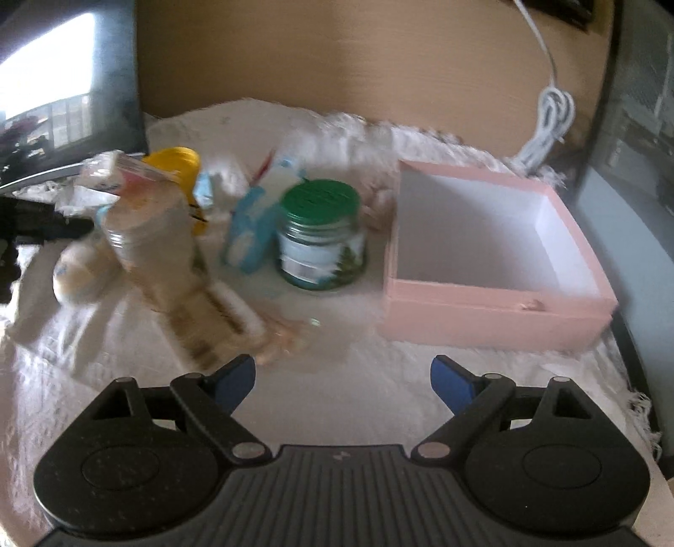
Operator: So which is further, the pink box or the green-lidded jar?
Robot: pink box
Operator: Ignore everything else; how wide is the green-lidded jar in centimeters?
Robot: 7.0
